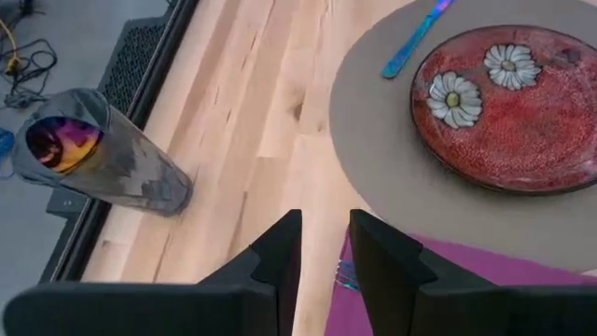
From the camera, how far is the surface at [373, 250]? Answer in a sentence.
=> The z-distance from the camera to the surface at [373, 250] is 84 mm.
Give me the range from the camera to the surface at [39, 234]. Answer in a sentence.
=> The camera is separated from the surface at [39, 234] by 1381 mm.
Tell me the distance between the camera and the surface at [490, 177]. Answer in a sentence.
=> The estimated depth of the surface at [490, 177] from the camera is 304 mm.
